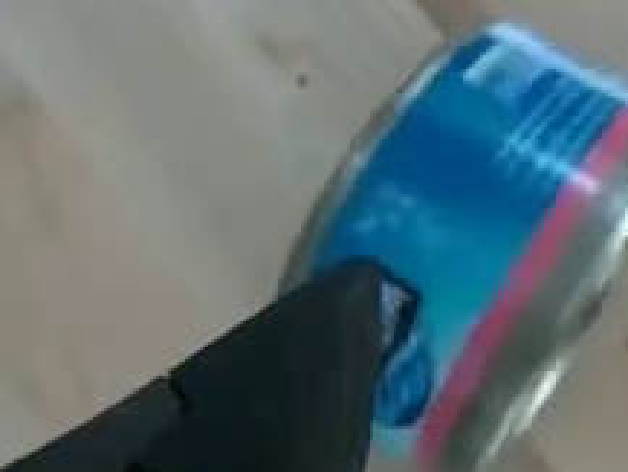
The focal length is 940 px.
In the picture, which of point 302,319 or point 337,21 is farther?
point 337,21

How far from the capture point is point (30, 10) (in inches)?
9.88

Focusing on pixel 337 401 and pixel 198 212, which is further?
pixel 198 212

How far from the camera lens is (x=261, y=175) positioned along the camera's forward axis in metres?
0.234

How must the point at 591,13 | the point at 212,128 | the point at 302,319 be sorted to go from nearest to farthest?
the point at 302,319 < the point at 591,13 < the point at 212,128

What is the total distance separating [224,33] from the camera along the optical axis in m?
0.238

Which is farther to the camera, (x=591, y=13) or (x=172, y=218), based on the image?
(x=172, y=218)

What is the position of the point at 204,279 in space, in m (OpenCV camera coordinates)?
(-0.025, 0.010, 0.238)

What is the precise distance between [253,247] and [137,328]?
0.034m

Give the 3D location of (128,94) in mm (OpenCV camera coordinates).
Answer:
(-44, -35, 244)

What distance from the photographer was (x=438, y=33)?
0.223 meters

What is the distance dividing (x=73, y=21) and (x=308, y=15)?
60 millimetres

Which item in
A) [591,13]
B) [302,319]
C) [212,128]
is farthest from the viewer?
[212,128]

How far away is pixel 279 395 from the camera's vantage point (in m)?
0.078

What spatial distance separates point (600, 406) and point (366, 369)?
0.421ft

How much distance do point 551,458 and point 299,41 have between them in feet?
0.378

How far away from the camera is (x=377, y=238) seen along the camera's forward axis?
14.6 cm

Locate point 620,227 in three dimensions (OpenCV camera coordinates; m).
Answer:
(0.046, -0.001, 0.136)

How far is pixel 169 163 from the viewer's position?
0.789ft

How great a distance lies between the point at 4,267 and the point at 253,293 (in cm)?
6.3

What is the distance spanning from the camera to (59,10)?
24.9cm

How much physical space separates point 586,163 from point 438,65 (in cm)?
3.0

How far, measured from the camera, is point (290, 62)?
233mm
